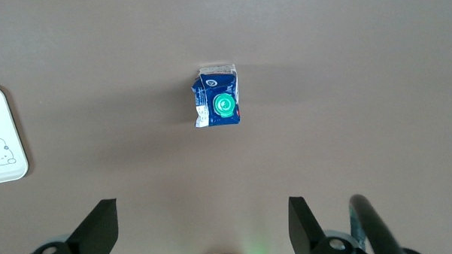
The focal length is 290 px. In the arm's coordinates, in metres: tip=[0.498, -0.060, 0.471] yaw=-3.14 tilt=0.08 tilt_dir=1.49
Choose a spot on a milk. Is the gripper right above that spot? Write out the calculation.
Milk: pixel (218, 106)
Spot straight below the gripper: (214, 101)
Error right in the image ≈ 0.006 m
Error up in the image ≈ -0.007 m
Image right, in the arm's axes = (cos(yaw), sin(yaw)) = (cos(-3.14), sin(-3.14)) = (-1.000, -0.002)
Image up, in the arm's axes = (-sin(yaw), cos(yaw)) = (0.002, -1.000)
Move = error right × image right + error up × image up = 0.006 × (-1.000, -0.002) + (-0.007) × (0.002, -1.000) = (-0.006, 0.007) m
Goal = tip + move = (0.498, -0.060) + (-0.006, 0.007) = (0.492, -0.053) m
Distance to move = √((-0.006)² + 0.007²) = 0.009 m
Lined up (within 0.02 m)? 0.009 < 0.02, so yes
